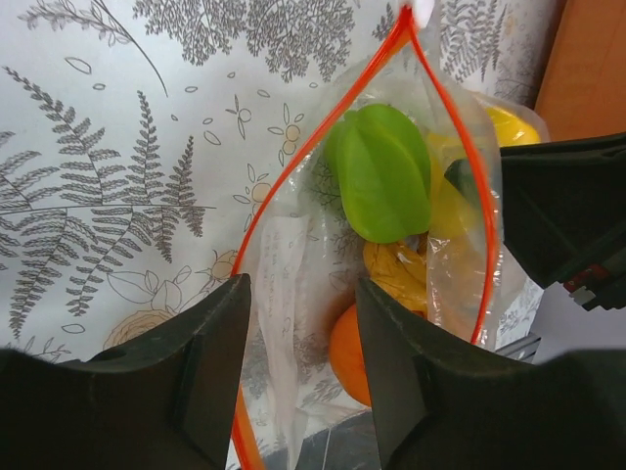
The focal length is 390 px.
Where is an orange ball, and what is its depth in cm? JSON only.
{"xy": [346, 359], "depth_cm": 25.9}
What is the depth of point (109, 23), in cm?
14.2
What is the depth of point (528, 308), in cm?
59.4
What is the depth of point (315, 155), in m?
0.22
